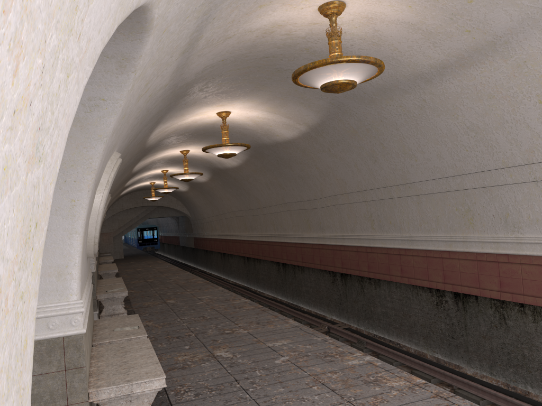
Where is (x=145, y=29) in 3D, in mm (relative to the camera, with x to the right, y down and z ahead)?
(-694, -964, 2603)

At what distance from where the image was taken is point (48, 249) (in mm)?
3595

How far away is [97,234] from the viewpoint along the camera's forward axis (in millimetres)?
4877

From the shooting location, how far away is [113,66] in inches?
116

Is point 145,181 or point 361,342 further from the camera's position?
point 145,181

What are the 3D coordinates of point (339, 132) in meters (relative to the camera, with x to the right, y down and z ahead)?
(1.32, -1.36, 9.13)

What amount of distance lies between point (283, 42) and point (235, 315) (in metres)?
5.03

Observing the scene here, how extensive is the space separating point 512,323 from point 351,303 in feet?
15.6

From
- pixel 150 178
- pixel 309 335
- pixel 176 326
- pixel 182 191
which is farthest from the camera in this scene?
pixel 182 191

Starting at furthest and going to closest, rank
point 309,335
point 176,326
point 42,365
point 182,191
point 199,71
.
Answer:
1. point 182,191
2. point 176,326
3. point 309,335
4. point 199,71
5. point 42,365

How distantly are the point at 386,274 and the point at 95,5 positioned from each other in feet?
30.1

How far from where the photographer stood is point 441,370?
724 centimetres

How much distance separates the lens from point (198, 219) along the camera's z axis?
2697cm

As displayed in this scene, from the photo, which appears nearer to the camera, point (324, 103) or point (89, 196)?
point (89, 196)

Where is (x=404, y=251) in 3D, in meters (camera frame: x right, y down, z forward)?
(2.55, 0.93, 8.98)

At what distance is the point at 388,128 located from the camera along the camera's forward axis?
312 inches

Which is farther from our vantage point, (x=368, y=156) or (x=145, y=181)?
(x=145, y=181)

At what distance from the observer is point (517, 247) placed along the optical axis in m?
6.50

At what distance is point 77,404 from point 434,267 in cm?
632

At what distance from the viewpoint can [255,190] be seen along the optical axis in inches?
622

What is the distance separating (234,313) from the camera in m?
8.91

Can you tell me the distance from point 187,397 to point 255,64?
14.8 feet

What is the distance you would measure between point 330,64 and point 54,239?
3003 millimetres
